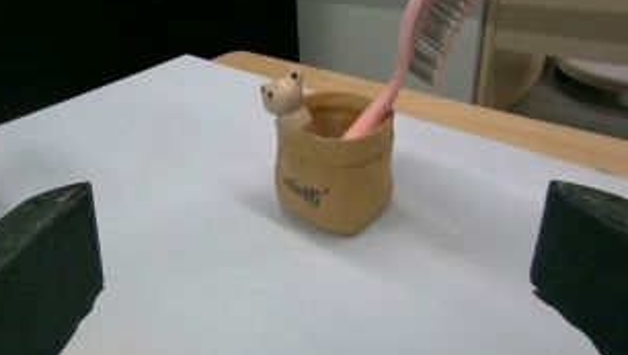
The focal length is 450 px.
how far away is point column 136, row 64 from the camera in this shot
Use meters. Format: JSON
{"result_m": 1.44}
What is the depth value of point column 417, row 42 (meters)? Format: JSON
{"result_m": 0.26}
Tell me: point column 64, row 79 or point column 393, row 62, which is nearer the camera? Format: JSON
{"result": "point column 64, row 79"}
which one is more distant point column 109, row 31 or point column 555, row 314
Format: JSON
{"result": "point column 109, row 31"}
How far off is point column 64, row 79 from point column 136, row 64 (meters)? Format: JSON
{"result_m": 0.25}
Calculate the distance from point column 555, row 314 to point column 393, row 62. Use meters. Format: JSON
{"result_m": 1.48}
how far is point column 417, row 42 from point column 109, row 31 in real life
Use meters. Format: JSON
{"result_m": 1.32}
